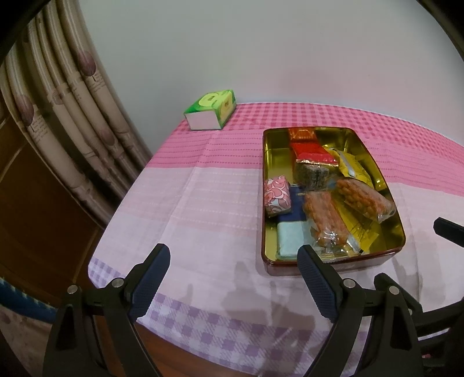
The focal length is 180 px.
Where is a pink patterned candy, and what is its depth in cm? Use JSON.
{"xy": [277, 196], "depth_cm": 21.0}
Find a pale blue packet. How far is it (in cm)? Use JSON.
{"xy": [290, 239], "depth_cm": 19.4}
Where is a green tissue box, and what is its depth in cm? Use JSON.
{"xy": [210, 109], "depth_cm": 38.1}
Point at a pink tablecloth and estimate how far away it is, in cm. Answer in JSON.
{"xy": [197, 186], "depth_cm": 31.0}
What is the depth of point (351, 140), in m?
0.26
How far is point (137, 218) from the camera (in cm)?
29.2
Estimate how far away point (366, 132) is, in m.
0.31
